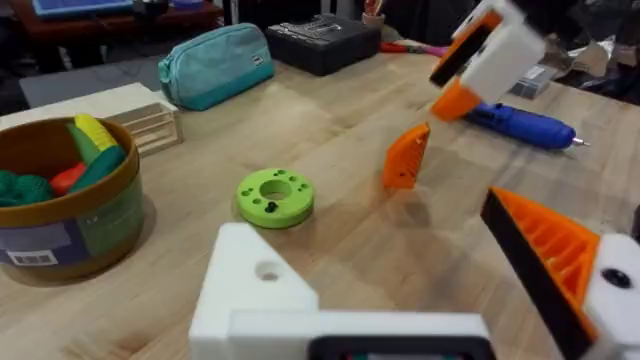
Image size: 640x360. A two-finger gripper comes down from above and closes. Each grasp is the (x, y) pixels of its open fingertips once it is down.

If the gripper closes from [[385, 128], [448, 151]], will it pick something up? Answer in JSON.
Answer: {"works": false, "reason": "slips"}

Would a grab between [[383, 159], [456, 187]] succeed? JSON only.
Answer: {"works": false, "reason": "misses"}

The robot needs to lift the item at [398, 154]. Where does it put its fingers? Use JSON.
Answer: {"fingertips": [[392, 137], [426, 157]]}

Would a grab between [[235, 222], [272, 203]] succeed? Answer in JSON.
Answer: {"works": true}

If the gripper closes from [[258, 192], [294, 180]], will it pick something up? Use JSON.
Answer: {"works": false, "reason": "finger_hits_object"}

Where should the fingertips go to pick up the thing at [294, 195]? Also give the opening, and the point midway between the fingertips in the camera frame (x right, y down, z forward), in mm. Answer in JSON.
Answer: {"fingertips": [[237, 229], [275, 197]], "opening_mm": 65, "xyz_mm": [-67, 32, 406]}

